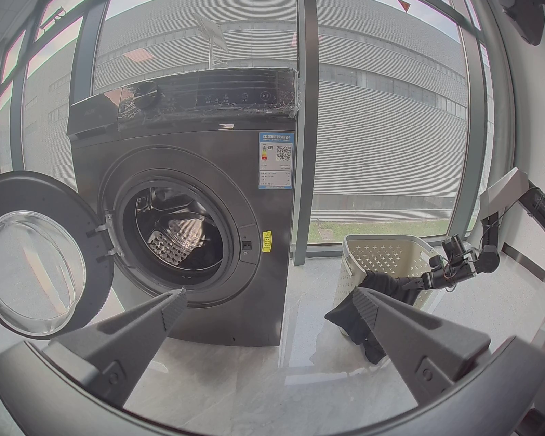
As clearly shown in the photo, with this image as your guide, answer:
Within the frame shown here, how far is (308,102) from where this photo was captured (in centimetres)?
72.2

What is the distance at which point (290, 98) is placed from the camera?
279 mm

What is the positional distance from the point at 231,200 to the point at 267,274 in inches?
8.08

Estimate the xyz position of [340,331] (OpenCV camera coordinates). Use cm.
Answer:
(28.5, 47.9, 65.3)

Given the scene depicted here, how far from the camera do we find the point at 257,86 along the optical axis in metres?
0.27

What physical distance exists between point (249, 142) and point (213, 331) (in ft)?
1.97

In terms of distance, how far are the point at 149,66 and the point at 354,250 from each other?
1.49 m

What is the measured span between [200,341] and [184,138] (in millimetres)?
681

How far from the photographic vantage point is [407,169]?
999 mm

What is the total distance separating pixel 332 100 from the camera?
0.82m

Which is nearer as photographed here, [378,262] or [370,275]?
[370,275]

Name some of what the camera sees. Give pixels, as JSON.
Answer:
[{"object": "washing machine door", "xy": [34, 254]}]

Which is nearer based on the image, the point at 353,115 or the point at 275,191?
the point at 275,191

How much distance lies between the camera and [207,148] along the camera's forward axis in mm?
313

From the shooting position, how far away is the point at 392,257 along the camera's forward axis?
726mm

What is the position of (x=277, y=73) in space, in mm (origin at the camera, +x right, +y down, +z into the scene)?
(11, -268, 267)

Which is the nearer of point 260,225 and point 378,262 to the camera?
point 260,225

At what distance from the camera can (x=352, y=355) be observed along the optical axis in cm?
54.9
